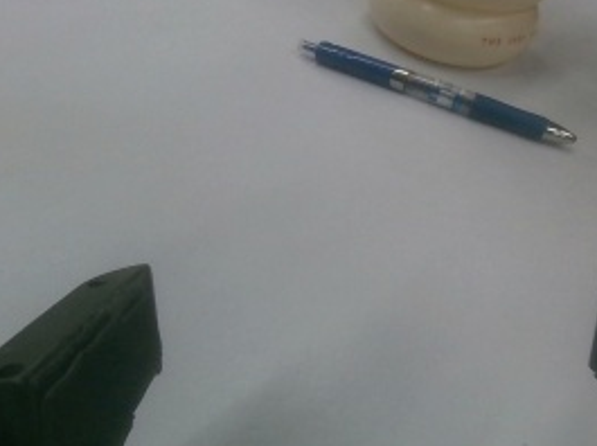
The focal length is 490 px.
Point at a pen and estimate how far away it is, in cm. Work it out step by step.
Pixel: (354, 64)
Edges: (303, 46), (575, 141)
Size in the image = √((575 − 303)² + (141 − 46)²) = 288 px
True size ≈ 14.8 cm
Distance from the camera = focal length × true size ÷ size in the image = 490 × 14.8 ÷ 288 = 25.2 cm
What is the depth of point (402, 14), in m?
0.270
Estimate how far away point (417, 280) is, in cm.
17.7
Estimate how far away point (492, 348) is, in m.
0.162
